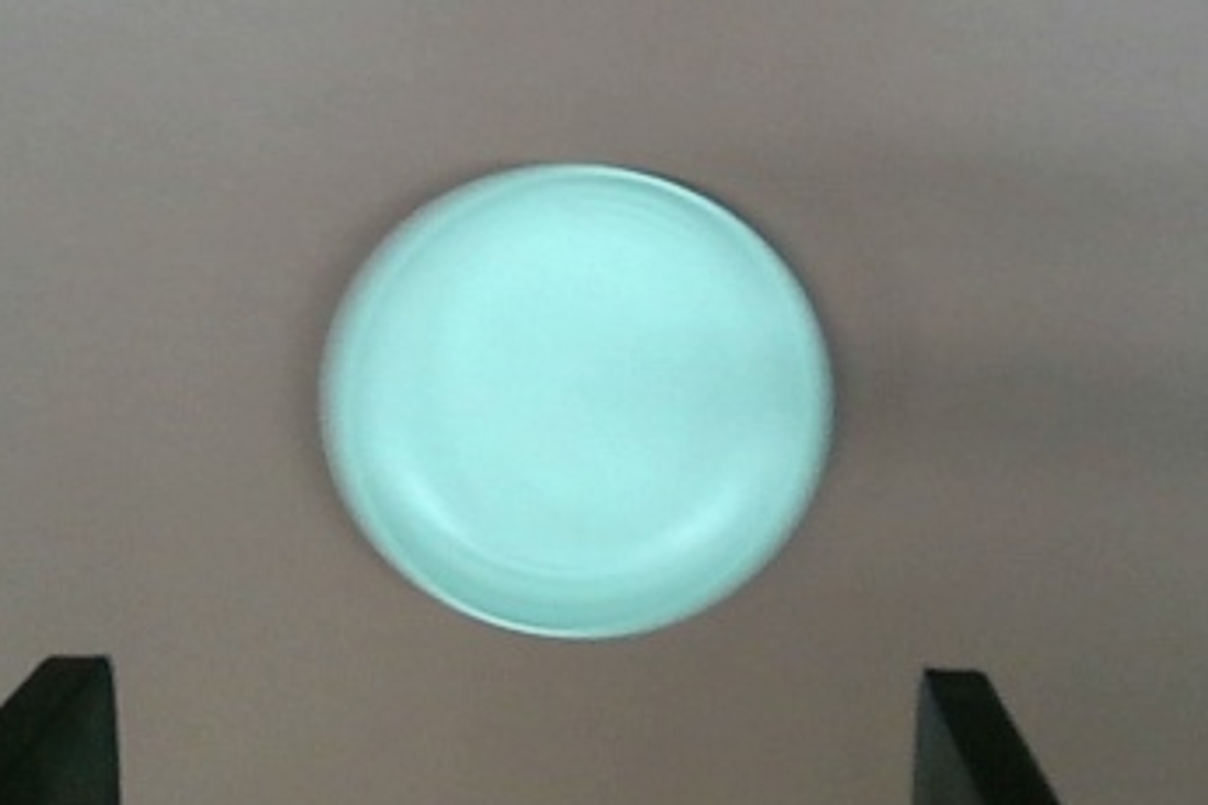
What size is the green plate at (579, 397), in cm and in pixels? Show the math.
Real span ~ 20.6 cm
Edges: (320, 402), (831, 402)
Apparent span = 831 - 320 = 511 px
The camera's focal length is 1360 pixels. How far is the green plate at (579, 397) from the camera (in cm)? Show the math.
Depth = focal length * real span / apparent span = 1360 * 20.6 / 511 = 54.8 cm
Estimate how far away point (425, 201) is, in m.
0.559
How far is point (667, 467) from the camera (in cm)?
57.7
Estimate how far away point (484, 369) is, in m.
0.567
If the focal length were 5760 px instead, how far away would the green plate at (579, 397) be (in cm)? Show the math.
Depth = focal length * real span / apparent span = 5760 * 20.6 / 511 = 232.2 cm
